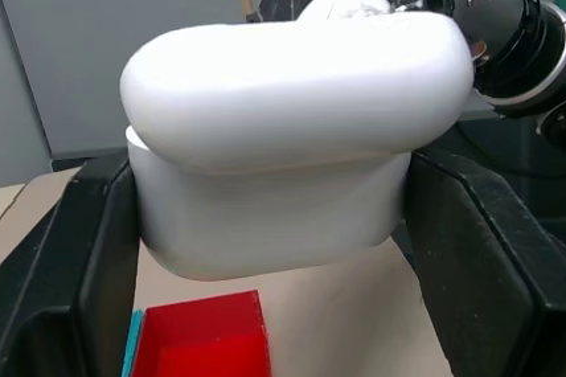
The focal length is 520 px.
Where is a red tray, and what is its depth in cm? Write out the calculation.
Pixel: (201, 368)
Opposite edges: (134, 357), (269, 364)
Span in pixels = √((269 − 134)² + (364 − 357)²) = 135 px
Real span ≈ 8.0 cm
Distance = focal length × real span / span in pixels = 520 × 8.0 / 135 = 30.8 cm
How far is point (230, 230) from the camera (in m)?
0.088
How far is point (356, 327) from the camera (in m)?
0.321
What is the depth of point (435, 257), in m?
0.081
